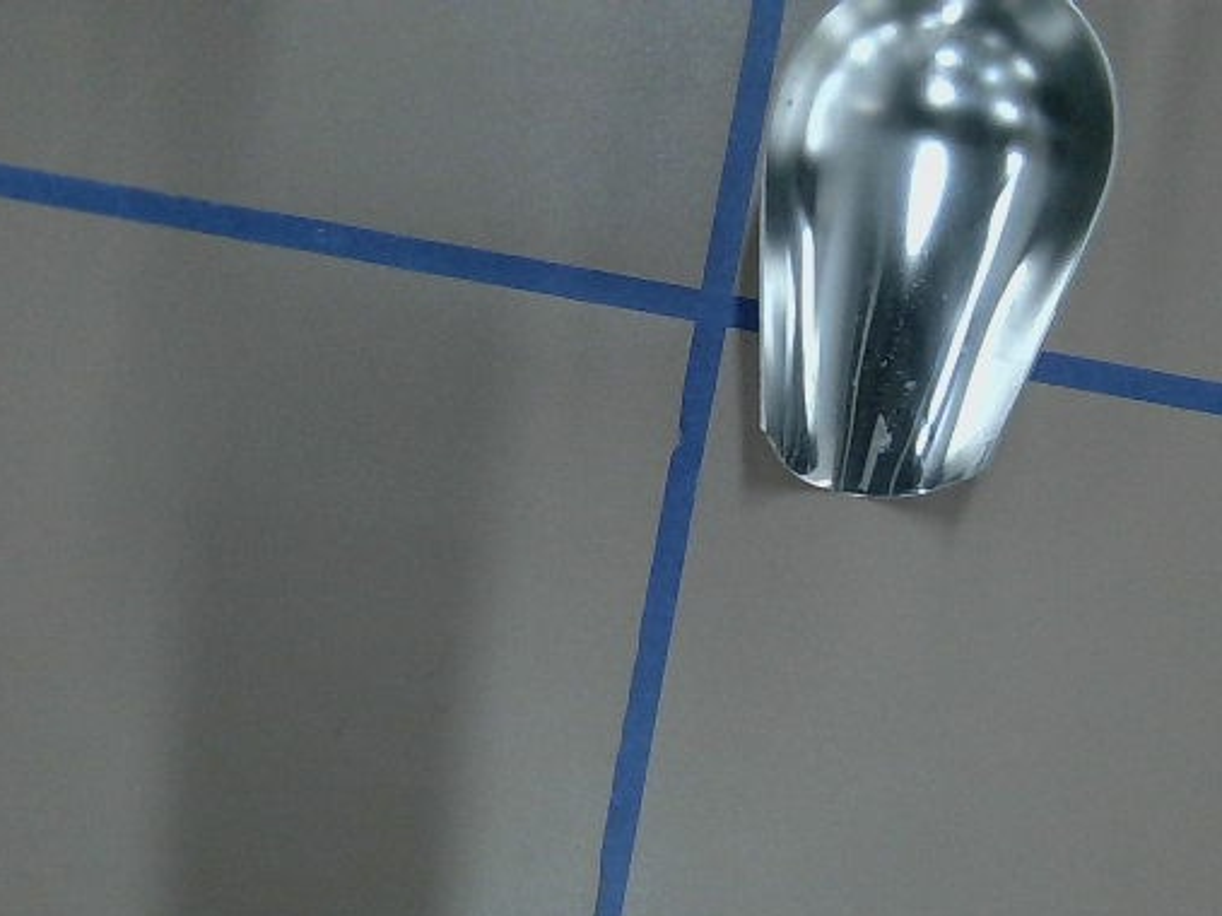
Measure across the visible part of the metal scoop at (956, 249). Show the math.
Physical size ~ 9.0 cm
Edges: (760, 249), (1083, 249)
Size in the image = 1083 - 760 = 323 px
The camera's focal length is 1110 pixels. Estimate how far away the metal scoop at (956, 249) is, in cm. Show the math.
Depth = focal length * physical size / size in the image = 1110 * 9.0 / 323 = 30.9 cm
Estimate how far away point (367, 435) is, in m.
0.344
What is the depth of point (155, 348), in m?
0.342
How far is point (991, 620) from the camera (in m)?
0.351
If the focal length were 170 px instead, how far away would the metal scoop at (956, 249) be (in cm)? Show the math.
Depth = focal length * physical size / size in the image = 170 * 9.0 / 323 = 4.7 cm
